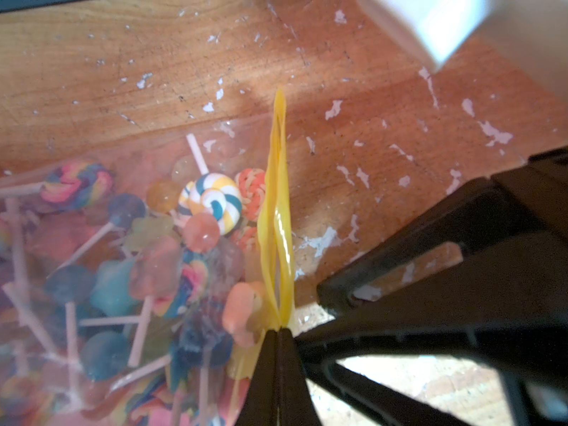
Query: i need the depth for the point at [138, 33]
Measure in inches. Digits only.
Result: 4.2
Query: In this photo, does the point at [170, 47] lie less than 2.1 inches from the point the shot was taken from?
Result: nope
Query: Distance from the point at [99, 70] to the point at [170, 47]? Measure in inches. Digits only.
Result: 1.3
Query: Less than 2 inches from the camera: is that where the point at [99, 70] is?
Result: nope
